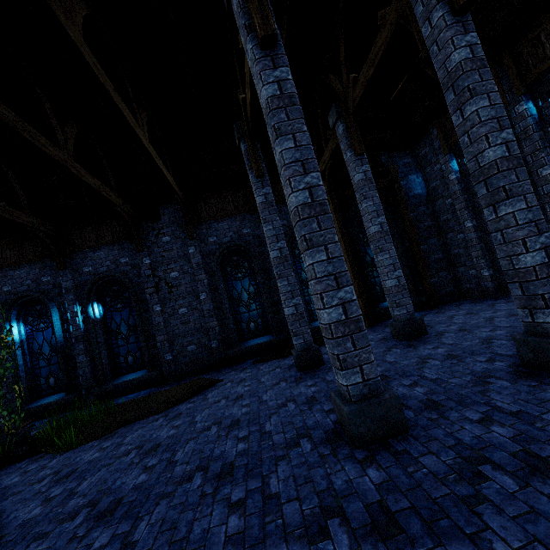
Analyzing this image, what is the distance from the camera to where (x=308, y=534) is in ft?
7.75

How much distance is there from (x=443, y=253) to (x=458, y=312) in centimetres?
353

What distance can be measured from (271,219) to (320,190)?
4101mm

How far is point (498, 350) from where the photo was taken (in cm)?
525

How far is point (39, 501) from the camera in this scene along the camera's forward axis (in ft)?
13.7

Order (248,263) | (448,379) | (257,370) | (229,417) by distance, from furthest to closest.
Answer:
(248,263)
(257,370)
(229,417)
(448,379)

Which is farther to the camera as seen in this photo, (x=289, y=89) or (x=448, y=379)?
(x=448, y=379)

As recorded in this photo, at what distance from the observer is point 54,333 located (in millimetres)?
10250

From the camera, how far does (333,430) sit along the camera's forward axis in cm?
394

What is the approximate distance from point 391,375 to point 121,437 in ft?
19.3

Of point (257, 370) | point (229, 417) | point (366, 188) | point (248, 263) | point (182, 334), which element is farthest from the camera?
point (248, 263)

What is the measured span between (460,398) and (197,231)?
1010 cm

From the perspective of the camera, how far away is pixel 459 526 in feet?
6.85

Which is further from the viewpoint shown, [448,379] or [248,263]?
[248,263]

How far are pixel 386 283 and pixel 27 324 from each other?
528 inches

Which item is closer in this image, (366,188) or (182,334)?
(366,188)

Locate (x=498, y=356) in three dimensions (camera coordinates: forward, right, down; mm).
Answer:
(4977, 4051, 1470)

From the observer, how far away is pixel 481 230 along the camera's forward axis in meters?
10.3

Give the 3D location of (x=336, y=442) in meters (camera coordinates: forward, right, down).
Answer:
(3.64, 0.81, 2.21)

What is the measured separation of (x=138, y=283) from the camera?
1095cm

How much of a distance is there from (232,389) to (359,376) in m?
4.84

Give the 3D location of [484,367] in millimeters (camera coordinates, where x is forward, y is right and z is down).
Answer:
(4684, 3564, 1573)

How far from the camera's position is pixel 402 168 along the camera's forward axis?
12.3 meters
